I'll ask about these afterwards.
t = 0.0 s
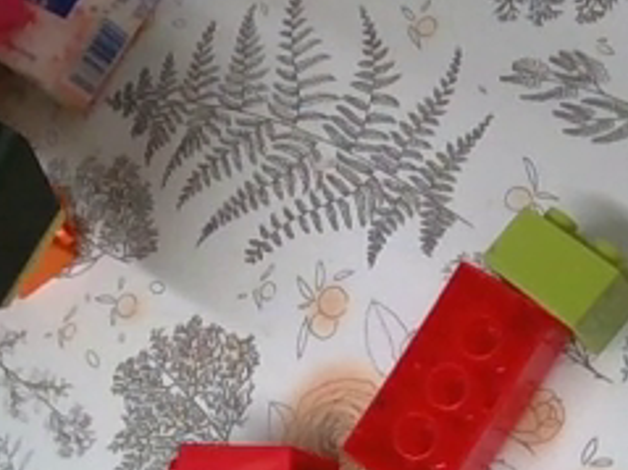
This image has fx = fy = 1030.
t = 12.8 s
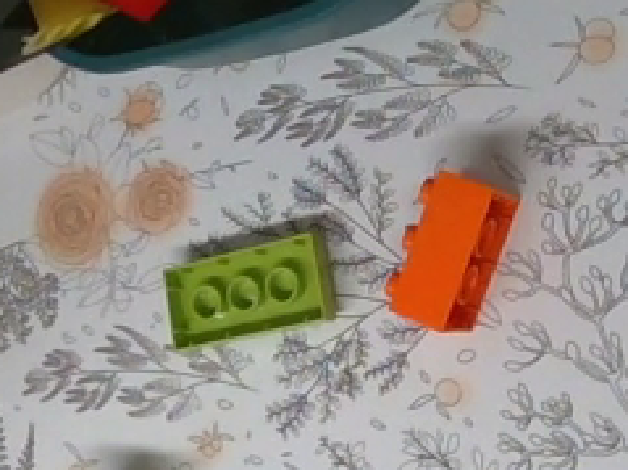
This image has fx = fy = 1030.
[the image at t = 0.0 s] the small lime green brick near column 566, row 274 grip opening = 0.9 inches
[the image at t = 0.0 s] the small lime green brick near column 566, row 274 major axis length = 1.7 inches
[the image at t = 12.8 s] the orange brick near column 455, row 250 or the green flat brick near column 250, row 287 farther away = the green flat brick
